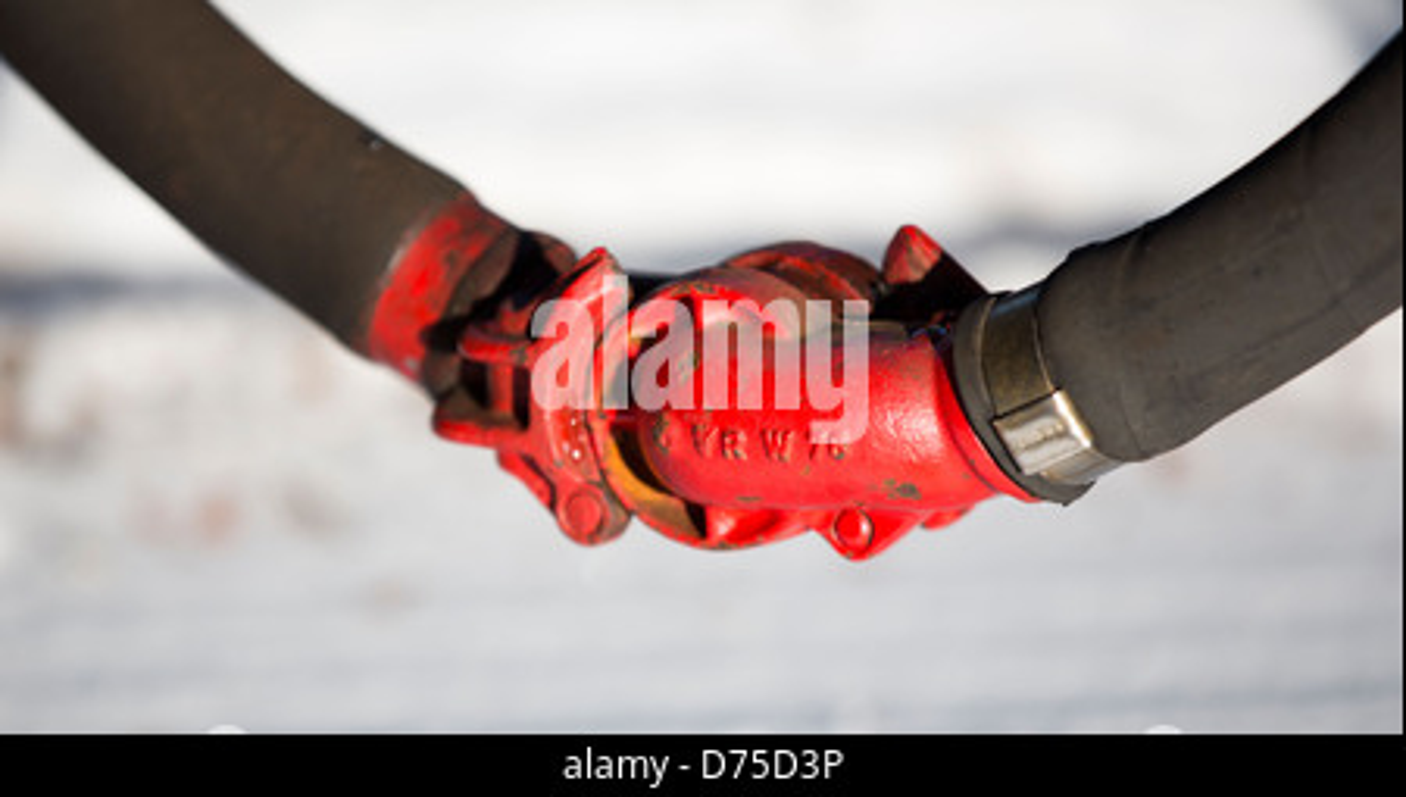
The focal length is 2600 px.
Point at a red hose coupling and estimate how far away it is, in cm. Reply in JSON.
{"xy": [735, 398], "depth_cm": 84.6}
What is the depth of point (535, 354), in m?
0.89
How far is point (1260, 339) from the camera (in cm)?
73.8
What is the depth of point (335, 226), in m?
0.95
